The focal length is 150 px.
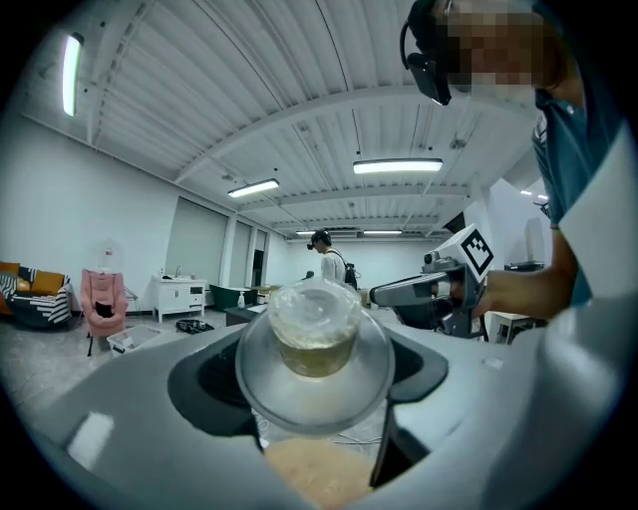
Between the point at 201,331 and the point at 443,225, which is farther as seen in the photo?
the point at 443,225

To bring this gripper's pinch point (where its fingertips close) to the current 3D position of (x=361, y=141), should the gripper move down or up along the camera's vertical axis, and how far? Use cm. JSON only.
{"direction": "up", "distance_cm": 159.0}

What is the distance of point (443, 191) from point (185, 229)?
5.607 meters

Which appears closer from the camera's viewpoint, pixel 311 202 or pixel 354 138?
pixel 354 138

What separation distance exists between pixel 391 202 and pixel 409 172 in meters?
1.209

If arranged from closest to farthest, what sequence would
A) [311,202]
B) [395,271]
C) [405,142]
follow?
1. [405,142]
2. [311,202]
3. [395,271]

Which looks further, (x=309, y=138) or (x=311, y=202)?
(x=311, y=202)

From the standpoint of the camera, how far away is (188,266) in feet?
9.508

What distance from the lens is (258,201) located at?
375.0 cm

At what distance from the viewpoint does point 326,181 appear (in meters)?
2.747

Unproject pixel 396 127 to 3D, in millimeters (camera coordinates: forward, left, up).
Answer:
(1394, -973, 1561)

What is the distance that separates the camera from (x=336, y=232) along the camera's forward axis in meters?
5.448

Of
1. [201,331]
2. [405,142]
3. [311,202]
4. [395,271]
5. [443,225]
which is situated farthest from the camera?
[395,271]

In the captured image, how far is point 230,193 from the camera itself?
2614 millimetres

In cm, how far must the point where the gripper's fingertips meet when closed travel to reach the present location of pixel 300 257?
569.1

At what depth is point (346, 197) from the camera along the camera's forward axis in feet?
9.777

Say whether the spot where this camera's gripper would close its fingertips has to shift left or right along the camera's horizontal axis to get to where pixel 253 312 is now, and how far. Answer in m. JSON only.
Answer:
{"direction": "left", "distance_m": 0.616}

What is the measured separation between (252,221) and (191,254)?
7.504 ft

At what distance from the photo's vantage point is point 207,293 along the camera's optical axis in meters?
3.303

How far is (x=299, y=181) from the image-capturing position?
9.274 ft

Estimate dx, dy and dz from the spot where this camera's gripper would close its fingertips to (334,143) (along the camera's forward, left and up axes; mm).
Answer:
(1699, -236, 1598)

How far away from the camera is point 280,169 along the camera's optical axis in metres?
2.434

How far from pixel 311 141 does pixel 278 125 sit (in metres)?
0.606

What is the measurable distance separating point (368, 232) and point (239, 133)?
4.481m

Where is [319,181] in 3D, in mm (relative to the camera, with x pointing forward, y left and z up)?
(2794, -50, 1443)

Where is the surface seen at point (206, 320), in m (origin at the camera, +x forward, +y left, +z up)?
(2.533, 2.249, -1.344)

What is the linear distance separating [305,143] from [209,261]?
3.570 metres
